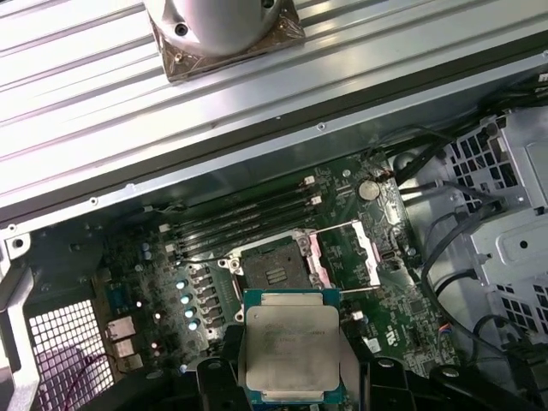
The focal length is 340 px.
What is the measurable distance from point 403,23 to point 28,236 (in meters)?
0.406

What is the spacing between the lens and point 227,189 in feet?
1.083

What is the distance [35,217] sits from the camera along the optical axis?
0.638ft

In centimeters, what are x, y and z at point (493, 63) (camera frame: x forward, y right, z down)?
(19.5, 12.9, -8.4)

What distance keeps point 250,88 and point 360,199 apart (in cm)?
17.0

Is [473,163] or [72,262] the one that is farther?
[473,163]

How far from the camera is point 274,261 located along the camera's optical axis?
1.094 ft

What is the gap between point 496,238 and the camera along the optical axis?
0.833ft

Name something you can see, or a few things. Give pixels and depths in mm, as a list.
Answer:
- cpu [291, 351]: 154 mm

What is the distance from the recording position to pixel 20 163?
366 millimetres

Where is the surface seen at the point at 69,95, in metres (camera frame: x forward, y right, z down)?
(0.371, -0.223, -0.126)

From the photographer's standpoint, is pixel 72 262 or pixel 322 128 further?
pixel 72 262

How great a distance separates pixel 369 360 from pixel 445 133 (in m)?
0.293

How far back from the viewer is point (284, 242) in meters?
0.336

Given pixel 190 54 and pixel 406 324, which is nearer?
pixel 406 324

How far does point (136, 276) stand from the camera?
0.339m

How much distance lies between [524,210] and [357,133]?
142 mm

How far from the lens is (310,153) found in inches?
11.28
